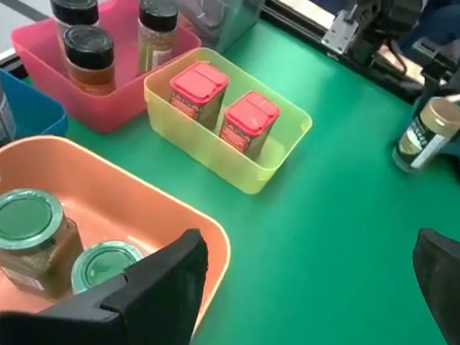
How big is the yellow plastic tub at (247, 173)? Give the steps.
Real size ≈ 19.8 cm
Opposite edges: (156, 71), (284, 159)
Size in pixels = √((284 - 156)² + (159 - 71)²) = 155 px
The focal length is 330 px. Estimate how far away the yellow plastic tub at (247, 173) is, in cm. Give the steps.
Distance from the camera = focal length × real size / size in pixels = 330 × 19.8 / 155 = 42.2 cm
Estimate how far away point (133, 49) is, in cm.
48.4
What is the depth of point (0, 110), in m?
0.276
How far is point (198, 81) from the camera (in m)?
0.384
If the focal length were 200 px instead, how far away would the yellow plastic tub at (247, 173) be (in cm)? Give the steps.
Distance from the camera = focal length × real size / size in pixels = 200 × 19.8 / 155 = 25.5 cm
